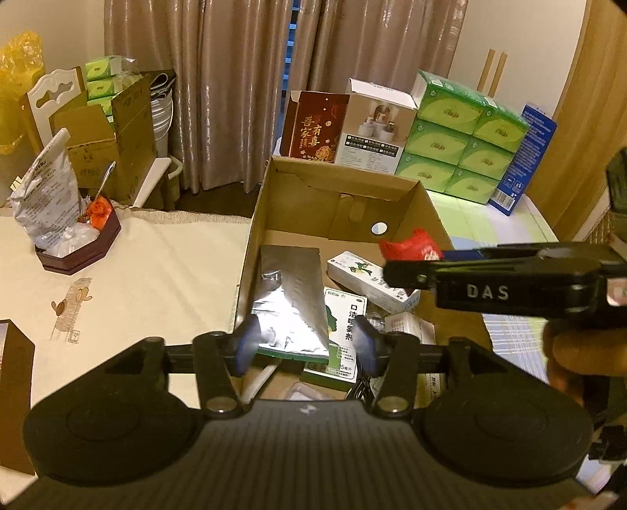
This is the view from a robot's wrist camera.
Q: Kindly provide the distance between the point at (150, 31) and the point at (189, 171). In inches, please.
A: about 34.2 in
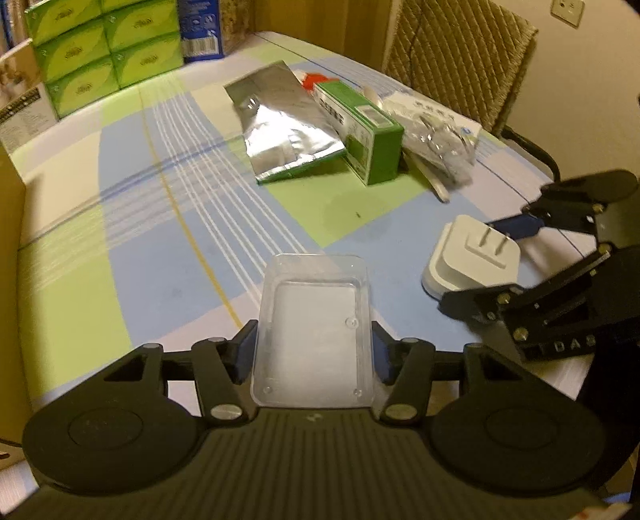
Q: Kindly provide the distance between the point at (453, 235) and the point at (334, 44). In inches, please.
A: about 33.4 in
